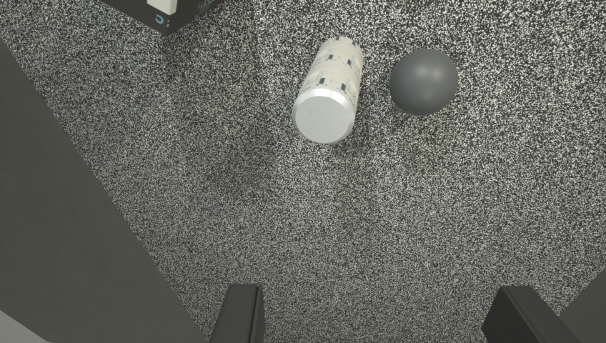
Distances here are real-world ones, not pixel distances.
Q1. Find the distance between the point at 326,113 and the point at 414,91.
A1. 102 mm.

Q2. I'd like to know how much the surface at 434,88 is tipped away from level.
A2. 21 deg.

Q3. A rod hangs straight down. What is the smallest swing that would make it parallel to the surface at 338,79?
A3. 0 deg.

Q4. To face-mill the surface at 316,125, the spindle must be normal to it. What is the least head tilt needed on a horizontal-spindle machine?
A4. 90 deg.

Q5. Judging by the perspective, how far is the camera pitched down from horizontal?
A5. 47 deg.

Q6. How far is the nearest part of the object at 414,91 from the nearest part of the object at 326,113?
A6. 30 mm.

